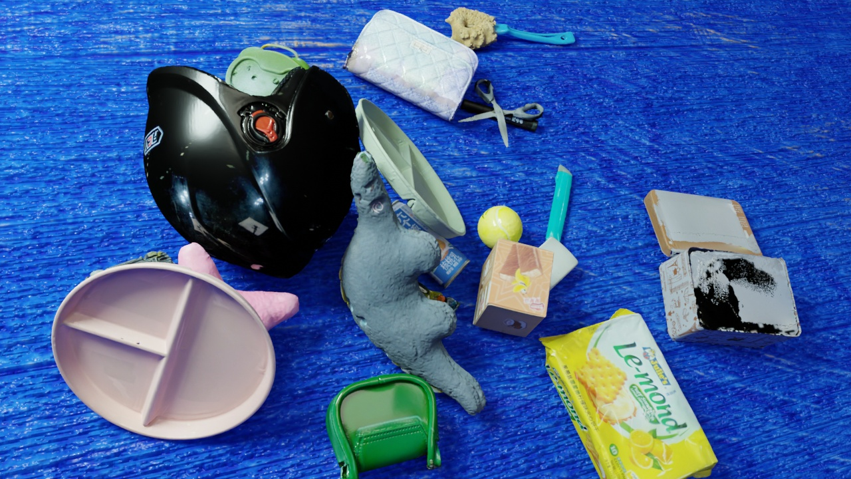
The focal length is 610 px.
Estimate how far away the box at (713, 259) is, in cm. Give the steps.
Opposite edges: (648, 192), (800, 334)
Actual size across the view ≈ 32.5 cm
Apparent size = √((800 − 648)² + (334 − 192)²) = 208 px
Distance = focal length × actual size / apparent size = 610 × 32.5 / 208 = 95.3 cm
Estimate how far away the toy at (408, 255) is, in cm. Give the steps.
Opposite edges: (363, 151), (436, 391)
Actual size across the view ≈ 31.4 cm
Apparent size = √((436 − 363)² + (391 − 151)²) = 251 px
Distance = focal length × actual size / apparent size = 610 × 31.4 / 251 = 76.3 cm
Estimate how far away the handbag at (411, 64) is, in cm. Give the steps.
Opposite edges: (359, 34), (467, 88)
Actual size across the view ≈ 19.5 cm
Apparent size = √((467 − 359)² + (88 − 34)²) = 121 px
Distance = focal length × actual size / apparent size = 610 × 19.5 / 121 = 98.3 cm
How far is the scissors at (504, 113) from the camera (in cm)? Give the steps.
Opposite edges: (475, 84), (541, 115)
Actual size across the view ≈ 11.9 cm
Apparent size = √((541 − 475)² + (115 − 84)²) = 73 px
Distance = focal length × actual size / apparent size = 610 × 11.9 / 73 = 99.4 cm
